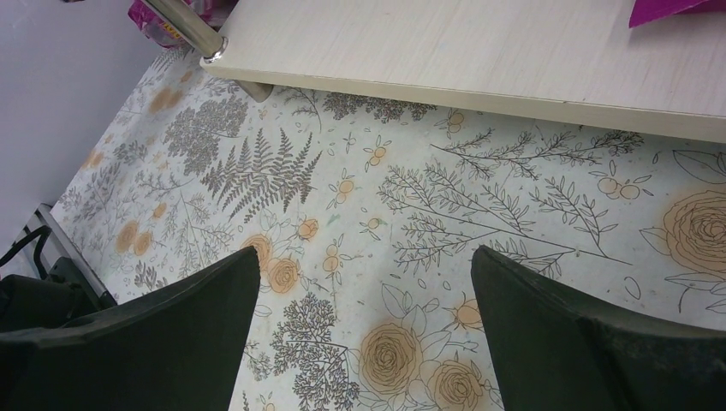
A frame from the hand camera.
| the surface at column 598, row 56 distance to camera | 0.156 metres |
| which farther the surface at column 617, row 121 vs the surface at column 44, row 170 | The surface at column 44, row 170 |
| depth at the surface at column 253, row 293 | 0.141 metres |
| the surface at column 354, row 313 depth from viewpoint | 0.238 metres |
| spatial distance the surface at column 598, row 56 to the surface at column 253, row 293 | 0.172 metres |
